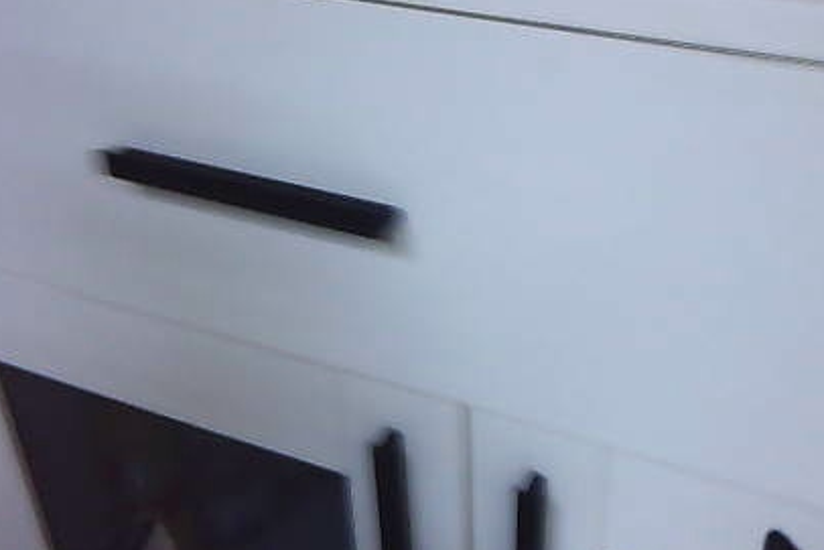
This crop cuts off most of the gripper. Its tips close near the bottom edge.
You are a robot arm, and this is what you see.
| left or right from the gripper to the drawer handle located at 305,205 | left |
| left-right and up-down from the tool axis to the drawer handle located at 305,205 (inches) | 4.0 left, then 5.3 down |
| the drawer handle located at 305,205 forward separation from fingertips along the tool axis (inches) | 10.6 |
